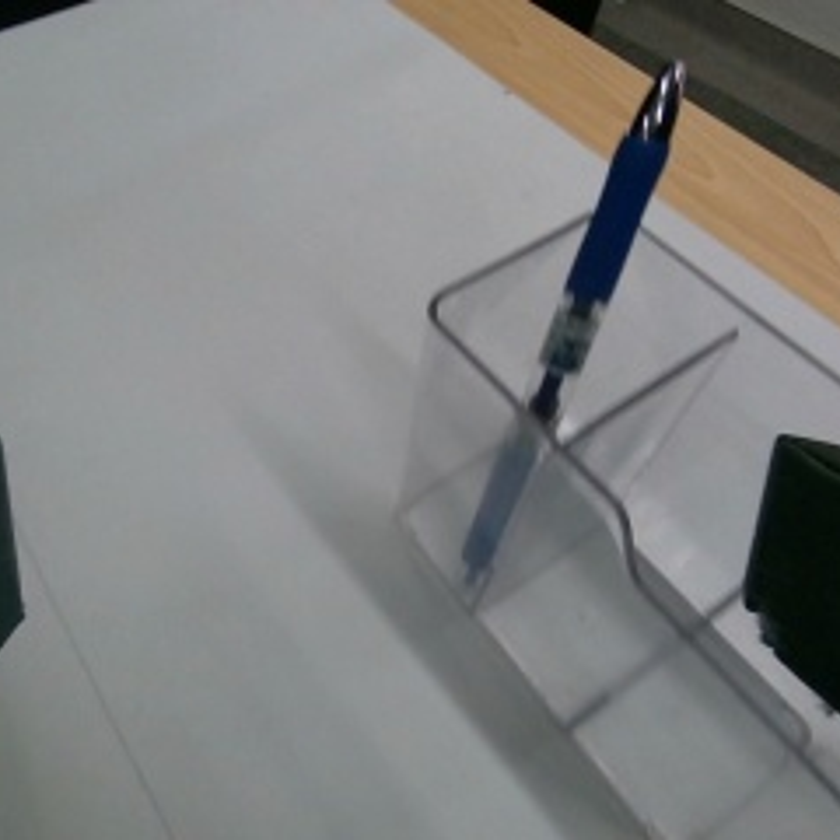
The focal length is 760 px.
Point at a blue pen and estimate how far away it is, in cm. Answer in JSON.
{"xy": [638, 162], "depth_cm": 17.0}
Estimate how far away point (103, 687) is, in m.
0.22
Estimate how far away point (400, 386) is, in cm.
28.3
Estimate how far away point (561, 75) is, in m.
0.42
